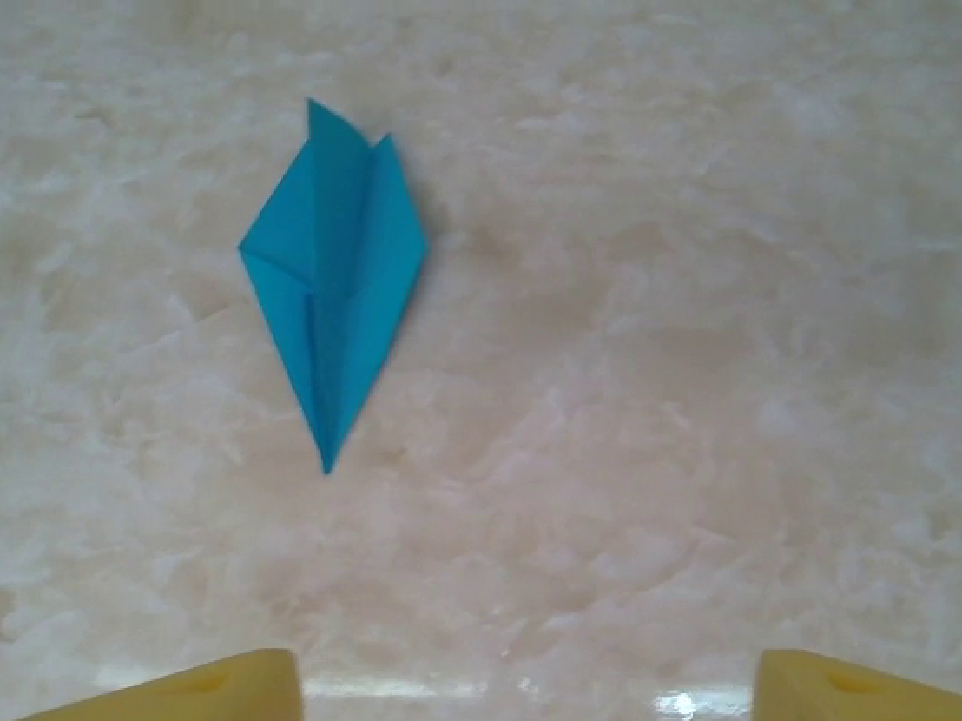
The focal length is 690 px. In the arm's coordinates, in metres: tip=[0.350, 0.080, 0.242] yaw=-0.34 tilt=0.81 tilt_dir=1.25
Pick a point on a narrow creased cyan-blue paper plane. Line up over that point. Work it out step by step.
Narrow creased cyan-blue paper plane: pixel (334, 251)
Spot straight below the gripper: (536, 683)
Offset right in the image ≈ -0.107 m
Offset up in the image ≈ 0.218 m
Image right, in the arm's axes = (cos(yaw), sin(yaw)) = (cos(-0.34), sin(-0.34)) = (0.943, -0.333)
Image up, in the arm's axes = (-sin(yaw), cos(yaw)) = (0.333, 0.943)
Move = offset right × image right + offset up × image up = -0.107 × (0.943, -0.333) + 0.218 × (0.333, 0.943) = (-0.028, 0.241) m
Goal = tip + move = (0.350, 0.080) + (-0.028, 0.241) = (0.322, 0.321) m
Distance to move = √((-0.028)² + 0.241²) = 0.243 m
Lined up to begin with (within 0.02 m)? 0.243 ≥ 0.02, so no
